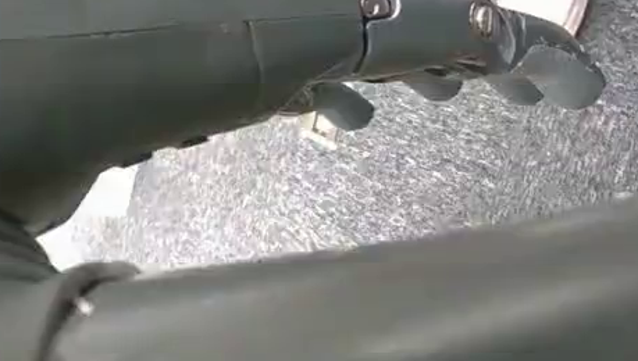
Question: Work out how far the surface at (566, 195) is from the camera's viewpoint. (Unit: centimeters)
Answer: 46.2 cm.

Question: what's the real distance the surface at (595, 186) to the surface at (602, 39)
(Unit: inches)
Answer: approx 4.6 in

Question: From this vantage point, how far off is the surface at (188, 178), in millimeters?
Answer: 972 mm, roughly.

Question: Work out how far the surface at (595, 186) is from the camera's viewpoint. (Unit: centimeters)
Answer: 44.2 cm or so.

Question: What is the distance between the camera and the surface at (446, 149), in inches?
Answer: 22.5 in, roughly.

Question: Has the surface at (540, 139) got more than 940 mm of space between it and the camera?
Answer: No.

